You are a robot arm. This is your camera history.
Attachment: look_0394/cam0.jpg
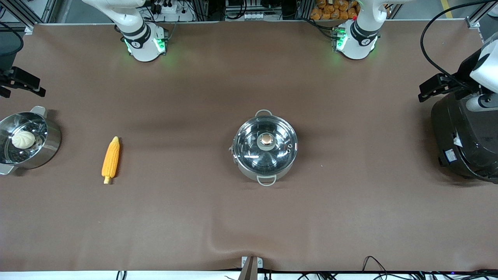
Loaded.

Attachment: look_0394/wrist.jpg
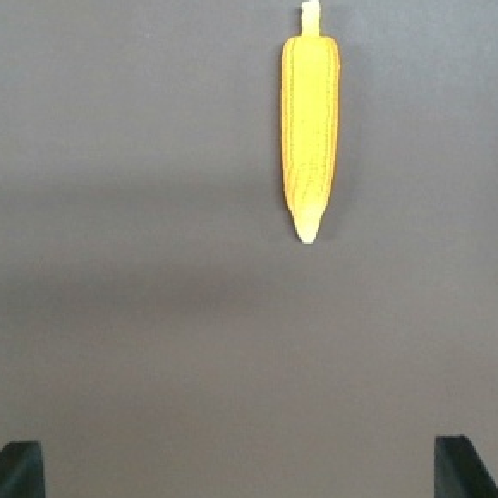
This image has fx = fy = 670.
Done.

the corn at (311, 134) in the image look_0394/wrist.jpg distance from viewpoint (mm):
564
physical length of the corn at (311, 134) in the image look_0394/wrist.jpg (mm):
208
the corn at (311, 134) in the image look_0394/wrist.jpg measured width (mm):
50
